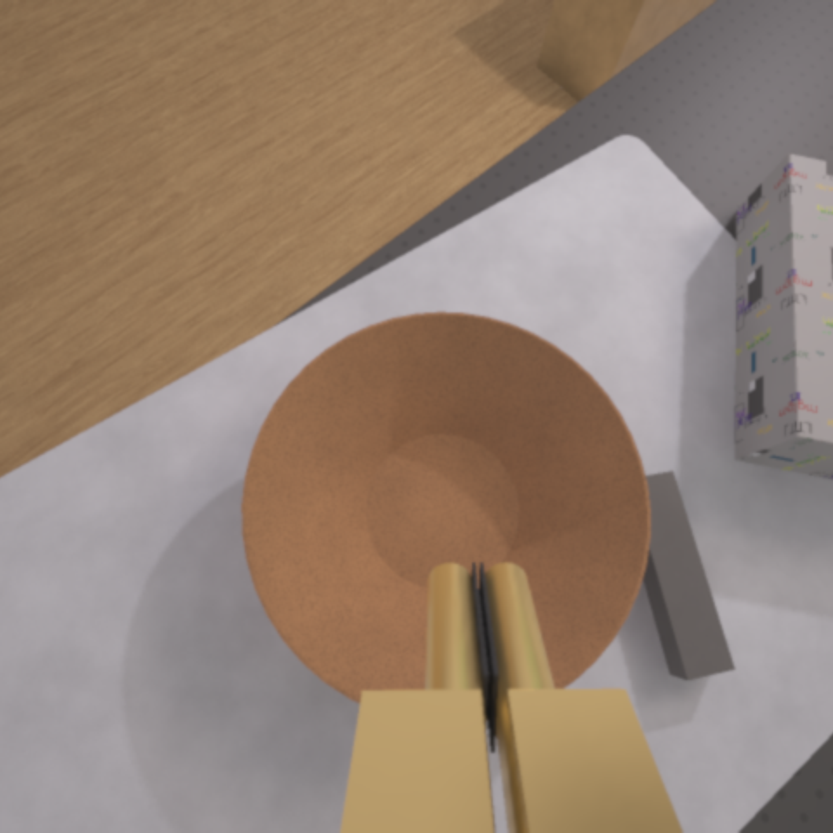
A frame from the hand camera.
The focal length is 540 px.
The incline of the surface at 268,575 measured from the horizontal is 44 degrees.
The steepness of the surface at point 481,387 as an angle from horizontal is 42 degrees.
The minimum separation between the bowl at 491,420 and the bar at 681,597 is 31 mm.
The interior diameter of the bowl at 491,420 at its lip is 217 mm.
